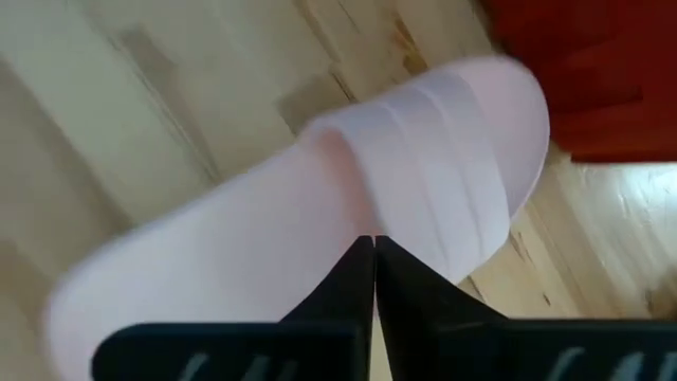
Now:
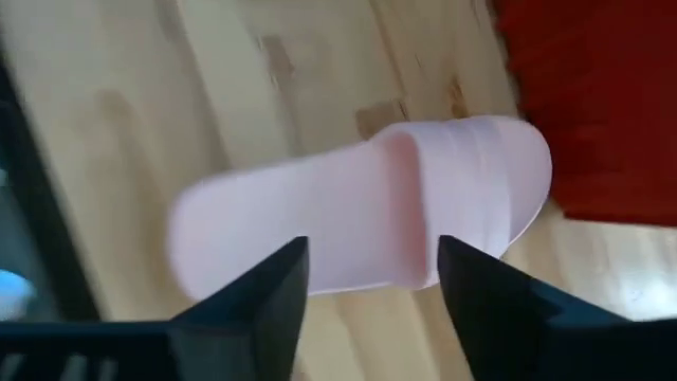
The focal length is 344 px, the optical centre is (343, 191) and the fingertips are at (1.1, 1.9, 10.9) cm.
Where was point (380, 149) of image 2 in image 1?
[312, 151]
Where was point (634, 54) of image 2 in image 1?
out of view
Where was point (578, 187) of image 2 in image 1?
[582, 127]
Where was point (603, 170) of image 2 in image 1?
[614, 102]
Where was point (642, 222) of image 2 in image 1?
[672, 159]
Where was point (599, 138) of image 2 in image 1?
[602, 61]
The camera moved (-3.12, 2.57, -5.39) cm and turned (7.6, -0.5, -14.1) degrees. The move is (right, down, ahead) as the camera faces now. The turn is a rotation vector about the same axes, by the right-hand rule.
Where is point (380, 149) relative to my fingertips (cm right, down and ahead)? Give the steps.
Same point in image 1: (312, 151)
Lens distortion: small
Corrected for the turn = (312, 151) rotated by (-7.6, 0.5, 14.1) degrees = (320, 190)
Disparity in x = 320 - 380 = -60 px
Pixels from centre = 320 - 343 = -23 px
Depth = (focal length * move right - pixels from centre * move ahead) / disparity = (344 * (-3.12) - (-23) * (-5.39)) / (-60) = (-1073.28 - 123.97) / (-60) = -1197.25 / (-60) = 20.0 cm
Right of the camera = (x - centre x) * depth / focal length = (380 - 343) * 20.0 / 344 = 2.2 cm
Down from the camera = (y - centre y) * depth / focal length = (149 - 191) * 20.0 / 344 = -2.4 cm
Offset = (right, down, depth) - fingertips = (2.2, -2.4, 20.0) - (1.1, 1.9, 10.9) = (1.1, -4.3, 9.1) cm
Is that point where the fingertips would close? no
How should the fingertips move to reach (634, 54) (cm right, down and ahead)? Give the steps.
Same point in image 1: out of view, so can't triangulate
Depth by eye: about 18.1 cm
Right of the camera: about 15.5 cm
Down from the camera: about -7.3 cm
Offset = (right, down, depth) - fingertips = (15.5, -7.3, 18.1) - (1.1, 1.9, 10.9) = (14.4, -9.2, 7.2) cm
Is that point where the fingertips would close? no
